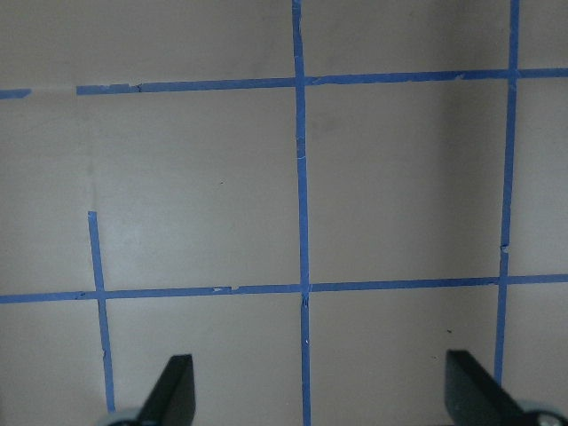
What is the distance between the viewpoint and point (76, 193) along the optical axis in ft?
1.58

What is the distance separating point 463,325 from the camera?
1.668 feet

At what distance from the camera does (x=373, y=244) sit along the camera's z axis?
0.49 meters

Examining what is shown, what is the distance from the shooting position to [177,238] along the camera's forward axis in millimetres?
491

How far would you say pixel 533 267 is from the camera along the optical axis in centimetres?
49.7

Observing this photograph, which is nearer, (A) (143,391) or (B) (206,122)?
(B) (206,122)

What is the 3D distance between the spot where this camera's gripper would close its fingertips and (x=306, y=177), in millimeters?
335

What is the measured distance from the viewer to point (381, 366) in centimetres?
51.7

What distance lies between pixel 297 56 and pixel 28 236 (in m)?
0.38

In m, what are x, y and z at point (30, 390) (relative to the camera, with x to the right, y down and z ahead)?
(-0.324, 0.225, 0.521)

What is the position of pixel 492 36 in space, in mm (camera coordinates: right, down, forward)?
(229, -196, 456)

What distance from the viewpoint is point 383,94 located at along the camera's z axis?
1.529 feet

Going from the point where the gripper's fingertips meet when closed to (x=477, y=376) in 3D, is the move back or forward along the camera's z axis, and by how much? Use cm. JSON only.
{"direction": "back", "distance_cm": 3.6}

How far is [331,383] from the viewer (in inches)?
20.48

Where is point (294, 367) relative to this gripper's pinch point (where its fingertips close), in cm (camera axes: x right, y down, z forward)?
(-0.1, 13.6, 35.7)

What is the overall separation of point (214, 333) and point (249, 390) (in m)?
0.09

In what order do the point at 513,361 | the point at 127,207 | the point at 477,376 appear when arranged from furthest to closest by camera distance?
the point at 513,361, the point at 127,207, the point at 477,376

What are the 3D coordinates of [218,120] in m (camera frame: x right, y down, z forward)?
(-0.076, -0.106, 0.470)

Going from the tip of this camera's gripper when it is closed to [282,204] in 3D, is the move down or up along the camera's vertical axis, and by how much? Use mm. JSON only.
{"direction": "up", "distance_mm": 68}

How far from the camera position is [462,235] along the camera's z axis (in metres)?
0.49

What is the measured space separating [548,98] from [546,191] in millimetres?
106

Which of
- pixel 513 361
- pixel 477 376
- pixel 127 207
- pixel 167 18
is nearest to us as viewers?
pixel 477 376

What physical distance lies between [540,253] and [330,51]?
346 mm

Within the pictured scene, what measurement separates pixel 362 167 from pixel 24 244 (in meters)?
0.41

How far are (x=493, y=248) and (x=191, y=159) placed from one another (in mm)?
373

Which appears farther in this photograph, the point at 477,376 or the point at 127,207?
the point at 127,207

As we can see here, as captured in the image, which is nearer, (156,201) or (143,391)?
(156,201)
